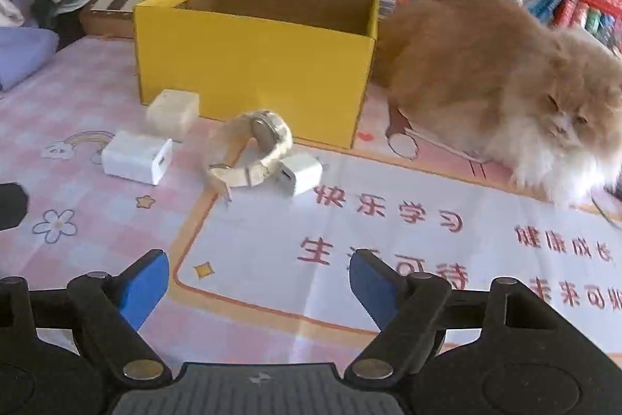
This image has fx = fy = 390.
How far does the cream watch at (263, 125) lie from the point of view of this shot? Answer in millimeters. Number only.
344
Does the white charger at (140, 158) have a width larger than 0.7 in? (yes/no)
Yes.
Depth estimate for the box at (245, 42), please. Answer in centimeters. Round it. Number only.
35
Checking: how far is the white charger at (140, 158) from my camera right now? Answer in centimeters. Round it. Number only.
32
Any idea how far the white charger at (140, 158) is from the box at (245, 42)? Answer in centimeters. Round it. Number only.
14
